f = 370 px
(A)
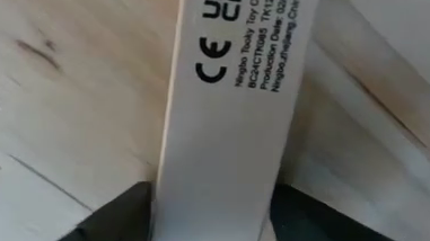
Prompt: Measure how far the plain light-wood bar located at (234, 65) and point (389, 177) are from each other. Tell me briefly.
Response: 56 mm

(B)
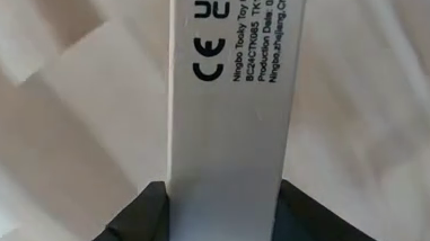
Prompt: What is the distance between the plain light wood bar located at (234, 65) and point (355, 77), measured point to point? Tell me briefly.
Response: Around 81 mm.

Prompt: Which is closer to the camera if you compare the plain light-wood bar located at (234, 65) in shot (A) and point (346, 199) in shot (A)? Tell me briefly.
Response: The plain light-wood bar located at (234, 65) in shot (A) is nearer.

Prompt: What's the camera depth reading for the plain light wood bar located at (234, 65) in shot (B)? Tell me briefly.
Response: Roughly 80 mm from the viewpoint.

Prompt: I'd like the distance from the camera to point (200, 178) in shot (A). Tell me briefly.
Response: Maybe 92 mm.

